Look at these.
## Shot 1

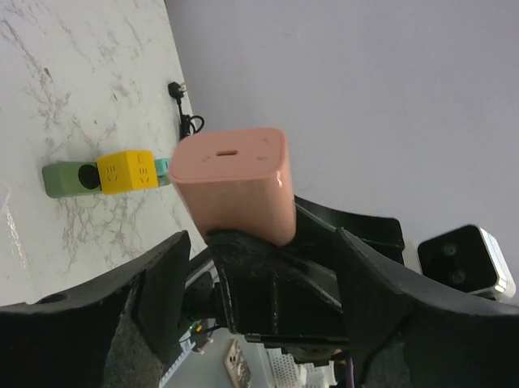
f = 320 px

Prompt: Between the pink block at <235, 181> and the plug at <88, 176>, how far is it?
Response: 42.9 cm.

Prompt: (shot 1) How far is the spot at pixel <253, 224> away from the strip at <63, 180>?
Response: 39.9 cm.

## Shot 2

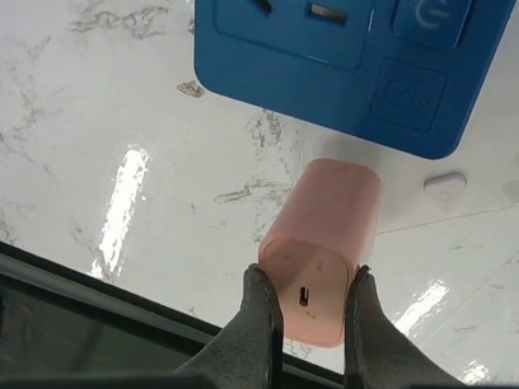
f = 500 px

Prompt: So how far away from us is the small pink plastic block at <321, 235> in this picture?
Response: 13.1 cm.

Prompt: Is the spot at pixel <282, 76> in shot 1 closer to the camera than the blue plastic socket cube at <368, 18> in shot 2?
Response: No.

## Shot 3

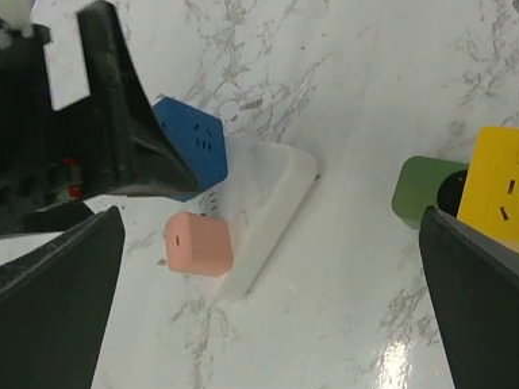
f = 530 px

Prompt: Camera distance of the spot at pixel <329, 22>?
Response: 47.4 cm.

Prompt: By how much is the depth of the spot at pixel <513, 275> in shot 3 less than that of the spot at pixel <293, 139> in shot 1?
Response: 75.3 cm.

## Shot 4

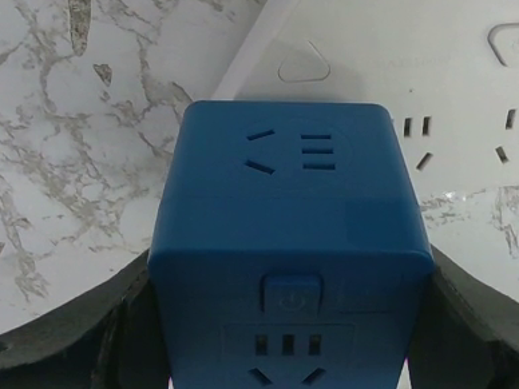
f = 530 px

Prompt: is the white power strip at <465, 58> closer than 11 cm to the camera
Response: No.

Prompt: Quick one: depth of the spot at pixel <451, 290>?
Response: 9.6 cm.

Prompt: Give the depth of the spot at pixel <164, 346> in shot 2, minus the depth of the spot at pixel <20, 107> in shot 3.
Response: 6.1 cm.

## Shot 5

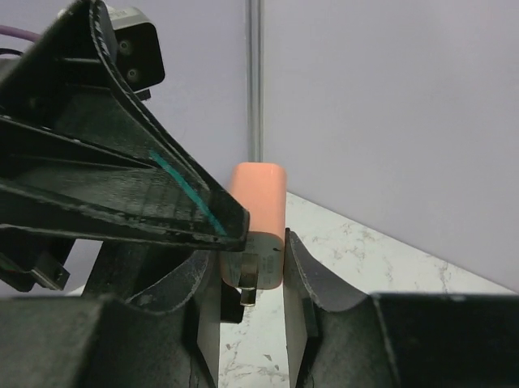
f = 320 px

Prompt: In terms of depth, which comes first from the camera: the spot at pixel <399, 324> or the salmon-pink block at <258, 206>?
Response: The spot at pixel <399, 324>.

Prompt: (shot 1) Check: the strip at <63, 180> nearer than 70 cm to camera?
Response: Yes.

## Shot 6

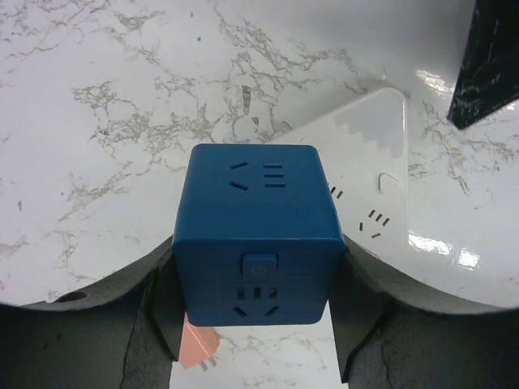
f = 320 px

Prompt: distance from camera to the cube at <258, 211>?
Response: 11.4 cm.

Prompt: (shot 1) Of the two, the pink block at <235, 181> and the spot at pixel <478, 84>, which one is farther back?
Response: The spot at pixel <478, 84>.

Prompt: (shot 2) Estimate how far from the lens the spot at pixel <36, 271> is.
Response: 30.2 cm.

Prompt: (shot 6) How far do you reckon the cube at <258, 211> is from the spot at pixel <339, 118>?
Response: 14.8 cm.

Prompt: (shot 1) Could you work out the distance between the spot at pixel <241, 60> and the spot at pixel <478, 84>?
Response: 57.2 cm.

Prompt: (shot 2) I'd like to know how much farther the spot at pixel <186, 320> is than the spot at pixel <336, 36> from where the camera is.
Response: 21.0 cm.

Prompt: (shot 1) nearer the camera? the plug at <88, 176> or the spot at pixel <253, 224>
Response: The spot at pixel <253, 224>.

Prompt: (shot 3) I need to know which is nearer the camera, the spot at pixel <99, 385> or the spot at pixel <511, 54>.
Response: The spot at pixel <511, 54>.

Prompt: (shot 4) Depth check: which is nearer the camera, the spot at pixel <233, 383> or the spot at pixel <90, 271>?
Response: The spot at pixel <233, 383>.

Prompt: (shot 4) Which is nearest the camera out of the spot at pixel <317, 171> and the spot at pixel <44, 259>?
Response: The spot at pixel <317, 171>.

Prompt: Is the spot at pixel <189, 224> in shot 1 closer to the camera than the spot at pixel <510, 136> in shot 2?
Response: No.

